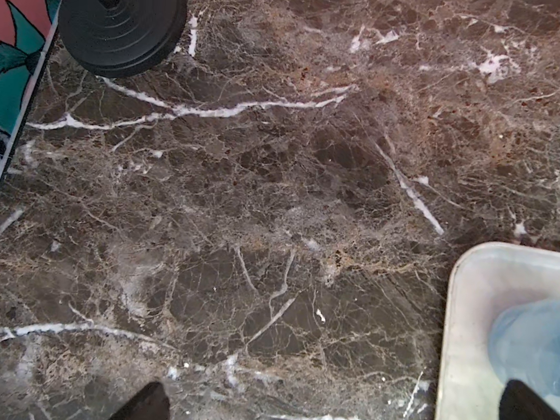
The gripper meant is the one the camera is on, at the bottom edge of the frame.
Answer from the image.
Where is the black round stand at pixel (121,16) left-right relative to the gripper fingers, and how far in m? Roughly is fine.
0.18 m to the left, roughly.
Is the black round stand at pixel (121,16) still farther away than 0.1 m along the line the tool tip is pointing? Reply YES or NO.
YES
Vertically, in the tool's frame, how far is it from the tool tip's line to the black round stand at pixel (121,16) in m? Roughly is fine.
It's 0.08 m up.
